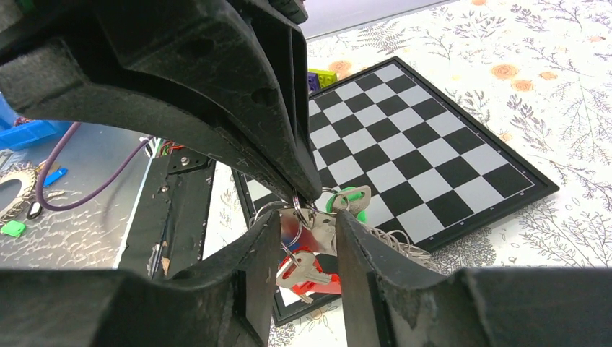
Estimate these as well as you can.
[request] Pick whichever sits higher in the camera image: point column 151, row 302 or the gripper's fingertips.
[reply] the gripper's fingertips
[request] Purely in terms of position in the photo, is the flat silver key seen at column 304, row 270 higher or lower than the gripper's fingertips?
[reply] lower
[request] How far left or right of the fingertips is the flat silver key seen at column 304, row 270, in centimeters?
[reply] left 0.2
